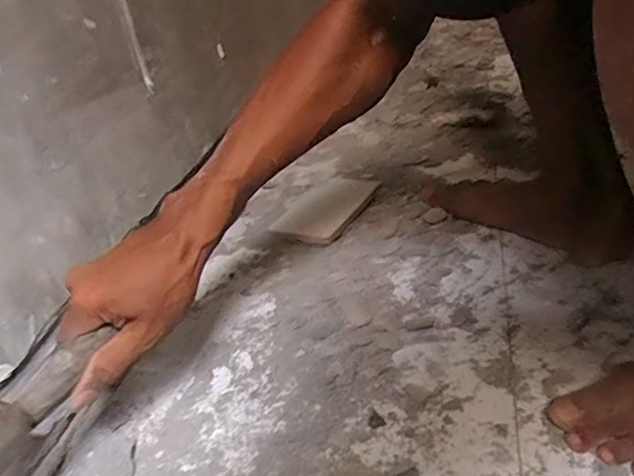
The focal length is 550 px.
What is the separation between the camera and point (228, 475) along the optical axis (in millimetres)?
412

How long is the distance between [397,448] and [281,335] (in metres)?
0.164

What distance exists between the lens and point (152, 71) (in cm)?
55.7

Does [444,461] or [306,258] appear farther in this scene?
[306,258]

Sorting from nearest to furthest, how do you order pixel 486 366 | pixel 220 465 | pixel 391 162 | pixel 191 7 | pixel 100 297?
pixel 100 297
pixel 220 465
pixel 486 366
pixel 191 7
pixel 391 162

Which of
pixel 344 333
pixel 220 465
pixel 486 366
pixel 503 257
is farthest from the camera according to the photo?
pixel 503 257

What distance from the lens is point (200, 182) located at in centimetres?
41.2

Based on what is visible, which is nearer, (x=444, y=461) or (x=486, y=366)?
(x=444, y=461)

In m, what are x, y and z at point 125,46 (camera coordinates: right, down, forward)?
(-0.176, -0.176, 0.515)

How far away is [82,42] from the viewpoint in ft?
1.520

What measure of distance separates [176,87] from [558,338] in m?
0.466

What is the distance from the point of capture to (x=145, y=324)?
0.378 metres

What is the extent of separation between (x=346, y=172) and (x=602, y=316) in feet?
1.298

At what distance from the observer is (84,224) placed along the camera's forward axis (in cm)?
45.9

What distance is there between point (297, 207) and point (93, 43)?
0.311 m

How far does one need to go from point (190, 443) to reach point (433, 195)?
1.402 ft

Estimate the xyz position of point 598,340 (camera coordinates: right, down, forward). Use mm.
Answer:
(248, 90, 477)

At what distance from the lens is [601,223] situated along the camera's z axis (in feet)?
1.977

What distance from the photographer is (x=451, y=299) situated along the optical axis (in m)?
0.547

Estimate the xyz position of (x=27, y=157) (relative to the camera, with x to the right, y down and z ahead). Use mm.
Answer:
(-208, -58, 403)

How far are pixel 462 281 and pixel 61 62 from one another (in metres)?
0.417

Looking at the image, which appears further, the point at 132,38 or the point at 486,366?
the point at 132,38

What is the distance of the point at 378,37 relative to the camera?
0.435m
